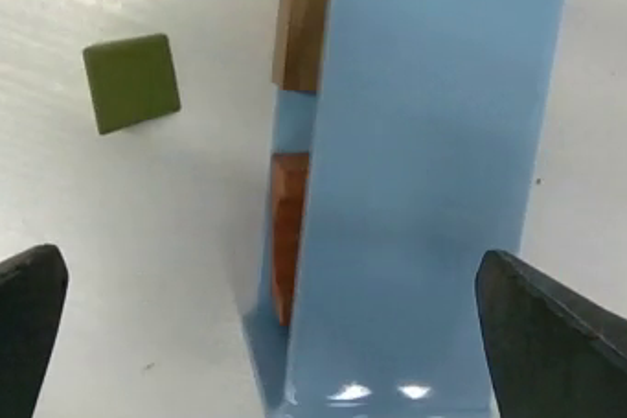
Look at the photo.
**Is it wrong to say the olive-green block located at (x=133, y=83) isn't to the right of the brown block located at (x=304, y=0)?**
no

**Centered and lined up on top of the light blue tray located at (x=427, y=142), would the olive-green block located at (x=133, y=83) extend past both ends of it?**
no

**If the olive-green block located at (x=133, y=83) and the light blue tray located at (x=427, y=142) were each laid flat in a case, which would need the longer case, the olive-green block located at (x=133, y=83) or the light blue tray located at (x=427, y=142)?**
the light blue tray

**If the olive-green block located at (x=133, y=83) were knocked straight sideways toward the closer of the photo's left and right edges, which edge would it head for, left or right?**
left

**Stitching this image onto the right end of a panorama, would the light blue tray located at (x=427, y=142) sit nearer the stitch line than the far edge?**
no

